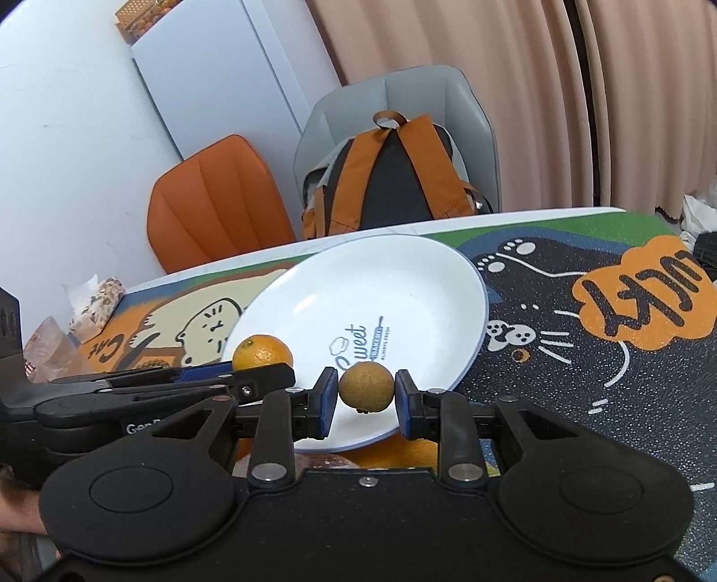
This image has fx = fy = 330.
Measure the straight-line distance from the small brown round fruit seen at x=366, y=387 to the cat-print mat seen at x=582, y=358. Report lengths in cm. 15.3cm or so.
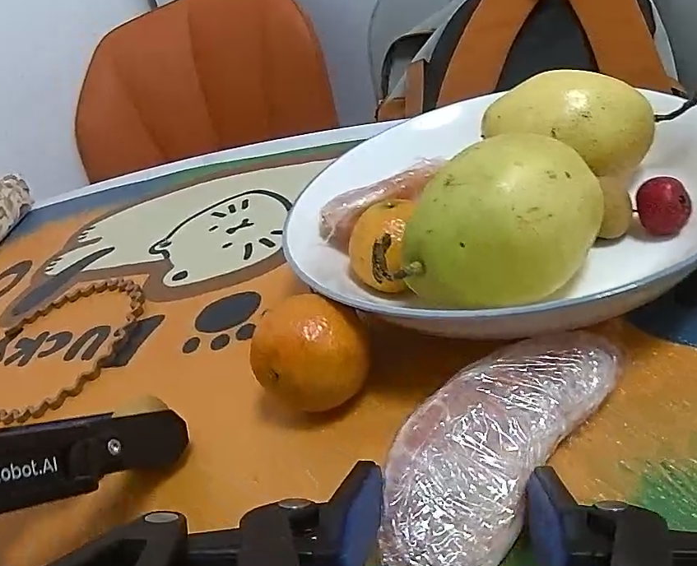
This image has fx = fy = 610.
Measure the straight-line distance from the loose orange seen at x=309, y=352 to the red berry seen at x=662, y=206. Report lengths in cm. 14.9cm or so.
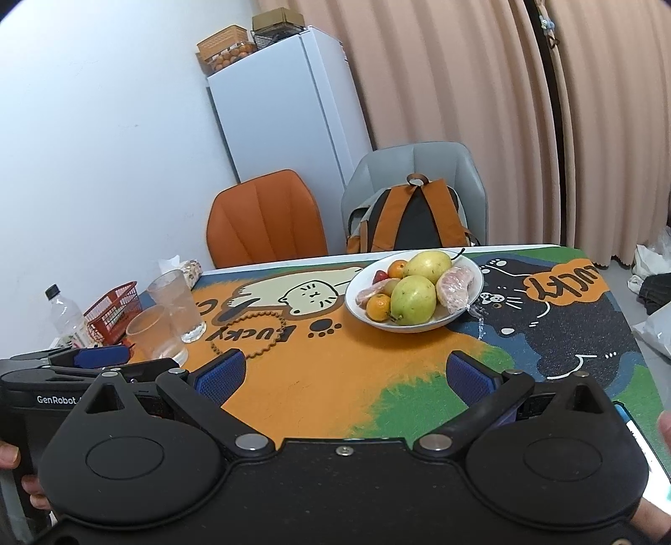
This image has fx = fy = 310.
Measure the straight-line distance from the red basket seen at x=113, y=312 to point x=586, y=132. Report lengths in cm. 200.0cm or so.
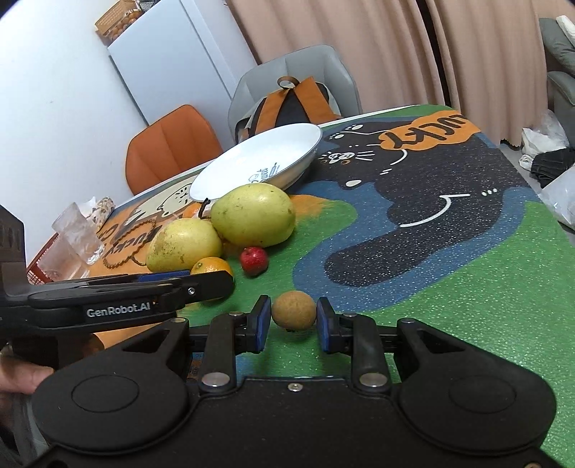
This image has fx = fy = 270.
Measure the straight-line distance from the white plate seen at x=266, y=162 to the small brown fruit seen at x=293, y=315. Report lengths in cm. 32.2cm or so.
